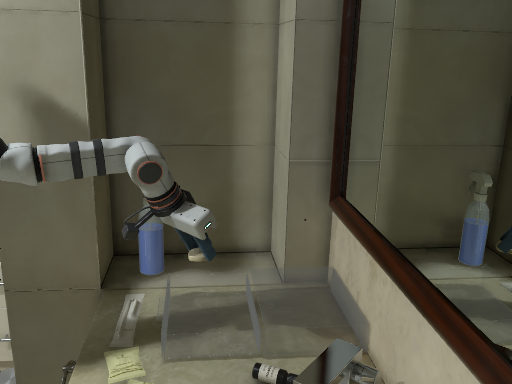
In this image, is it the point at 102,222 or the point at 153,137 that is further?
the point at 153,137

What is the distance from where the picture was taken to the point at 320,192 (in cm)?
119.9

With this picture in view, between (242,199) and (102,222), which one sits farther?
(242,199)

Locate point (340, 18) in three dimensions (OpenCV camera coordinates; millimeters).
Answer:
(189, -388, 1091)

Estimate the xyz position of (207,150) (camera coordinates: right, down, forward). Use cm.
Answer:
(-13.4, -11.5, 134.7)

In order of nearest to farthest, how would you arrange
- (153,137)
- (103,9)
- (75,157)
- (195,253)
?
1. (75,157)
2. (195,253)
3. (103,9)
4. (153,137)

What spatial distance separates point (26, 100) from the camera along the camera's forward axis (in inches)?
41.71

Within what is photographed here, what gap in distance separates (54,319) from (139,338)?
0.330m

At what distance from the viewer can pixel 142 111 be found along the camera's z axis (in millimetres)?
1298

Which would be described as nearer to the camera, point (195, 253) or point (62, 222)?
point (195, 253)

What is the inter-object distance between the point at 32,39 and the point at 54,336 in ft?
2.331

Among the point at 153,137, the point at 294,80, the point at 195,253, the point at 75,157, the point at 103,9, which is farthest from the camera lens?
the point at 153,137

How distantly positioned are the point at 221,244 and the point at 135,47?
592mm

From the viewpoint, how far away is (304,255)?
4.072 ft

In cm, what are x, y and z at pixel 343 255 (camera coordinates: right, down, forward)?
(20.2, 14.7, 112.8)

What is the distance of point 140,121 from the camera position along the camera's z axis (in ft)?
4.279

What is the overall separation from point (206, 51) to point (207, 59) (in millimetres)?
20

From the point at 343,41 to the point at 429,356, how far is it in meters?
0.664

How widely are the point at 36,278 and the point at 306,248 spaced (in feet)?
2.173

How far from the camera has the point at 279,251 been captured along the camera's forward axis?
51.39 inches

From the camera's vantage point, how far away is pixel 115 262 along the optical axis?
1.354m

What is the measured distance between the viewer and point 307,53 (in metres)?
1.103

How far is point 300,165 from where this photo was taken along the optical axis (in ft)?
3.852
